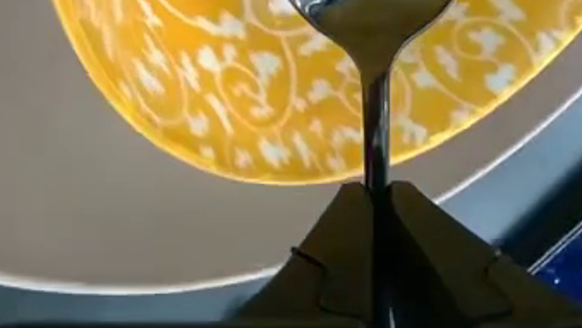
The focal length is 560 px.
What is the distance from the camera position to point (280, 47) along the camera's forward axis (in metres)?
0.12

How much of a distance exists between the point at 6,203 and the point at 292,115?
59 mm

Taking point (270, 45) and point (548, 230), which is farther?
point (548, 230)

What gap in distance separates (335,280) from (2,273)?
0.08 m

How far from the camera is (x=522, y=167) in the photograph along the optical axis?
35.2 centimetres

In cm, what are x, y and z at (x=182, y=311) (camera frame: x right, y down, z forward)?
(-5.4, 7.3, 29.1)

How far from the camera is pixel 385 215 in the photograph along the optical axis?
0.09 m

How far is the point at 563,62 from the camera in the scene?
16.3 centimetres

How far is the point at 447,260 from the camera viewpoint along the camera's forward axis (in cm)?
7.2

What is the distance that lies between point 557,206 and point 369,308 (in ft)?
1.13

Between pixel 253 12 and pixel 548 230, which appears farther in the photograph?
pixel 548 230

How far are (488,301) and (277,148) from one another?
0.06 meters

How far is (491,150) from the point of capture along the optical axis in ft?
0.55

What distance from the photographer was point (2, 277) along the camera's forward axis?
11.2 cm

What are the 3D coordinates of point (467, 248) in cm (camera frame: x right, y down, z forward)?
(2.4, 1.1, 7.5)

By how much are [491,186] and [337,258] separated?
30.4 centimetres

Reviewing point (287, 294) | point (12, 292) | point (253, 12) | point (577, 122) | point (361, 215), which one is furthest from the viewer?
point (577, 122)

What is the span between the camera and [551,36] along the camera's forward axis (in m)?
0.12

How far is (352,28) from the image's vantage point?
96 millimetres

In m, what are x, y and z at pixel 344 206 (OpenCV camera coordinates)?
(0.009, 0.007, 0.092)

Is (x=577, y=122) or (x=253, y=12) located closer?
(x=253, y=12)

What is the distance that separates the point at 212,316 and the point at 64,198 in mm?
202

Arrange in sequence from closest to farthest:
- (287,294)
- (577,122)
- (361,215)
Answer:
(287,294) < (361,215) < (577,122)
